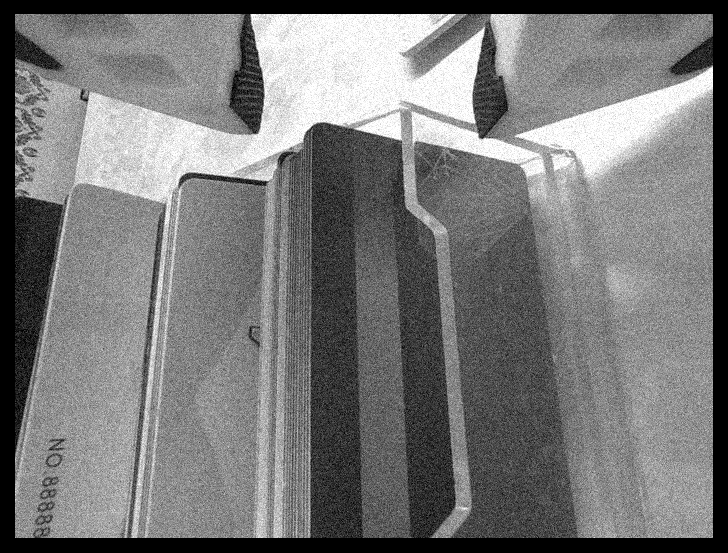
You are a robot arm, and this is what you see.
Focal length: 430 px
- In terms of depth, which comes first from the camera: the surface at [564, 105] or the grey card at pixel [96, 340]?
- the surface at [564, 105]
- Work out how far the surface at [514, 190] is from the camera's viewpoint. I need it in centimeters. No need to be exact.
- 10 cm
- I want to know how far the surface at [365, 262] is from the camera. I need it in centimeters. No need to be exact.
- 8 cm
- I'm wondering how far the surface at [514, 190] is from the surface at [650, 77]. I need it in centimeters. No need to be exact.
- 4 cm
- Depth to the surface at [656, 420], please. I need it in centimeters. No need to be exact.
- 9 cm
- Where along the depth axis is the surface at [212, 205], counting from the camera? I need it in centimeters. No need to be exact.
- 10 cm
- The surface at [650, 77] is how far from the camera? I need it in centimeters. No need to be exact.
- 6 cm
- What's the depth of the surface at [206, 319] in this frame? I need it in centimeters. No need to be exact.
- 9 cm
